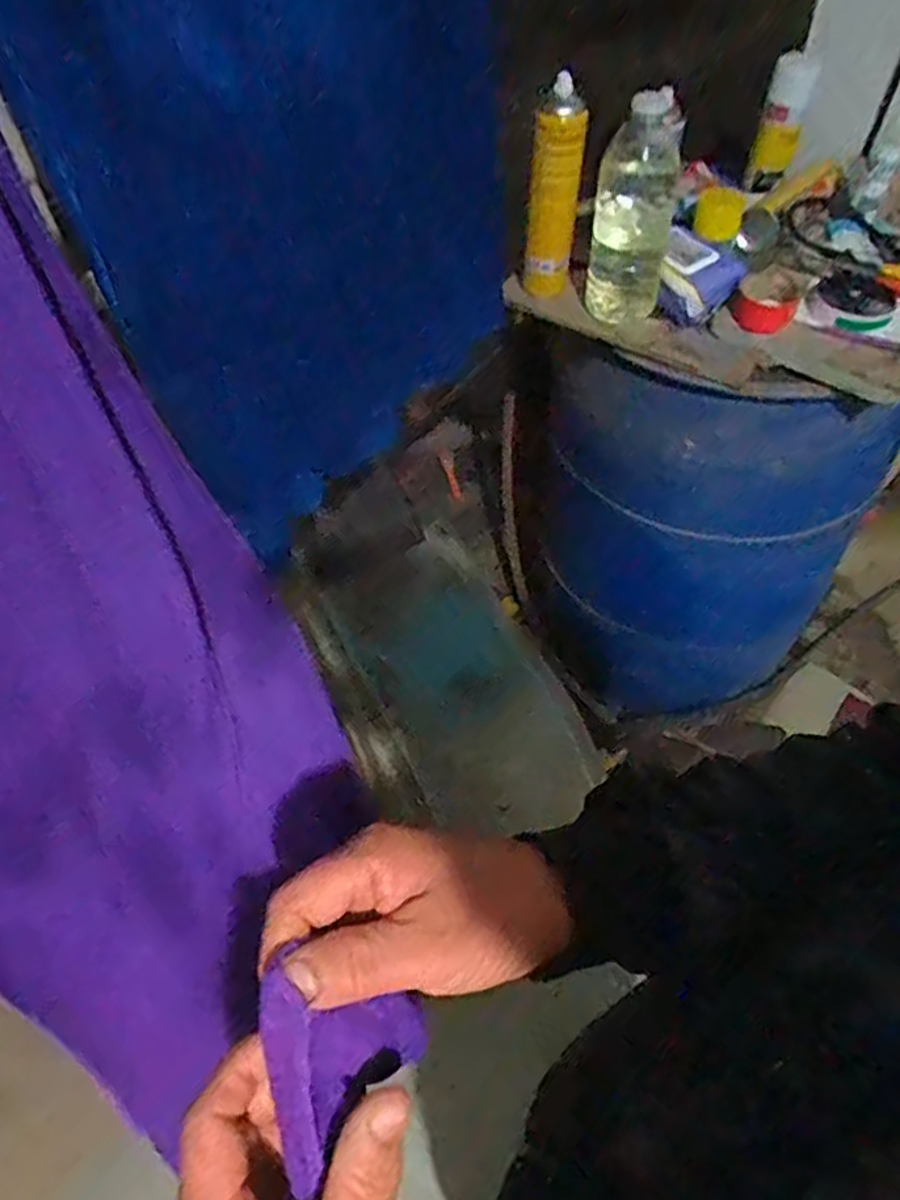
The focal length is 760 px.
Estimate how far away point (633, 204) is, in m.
0.919
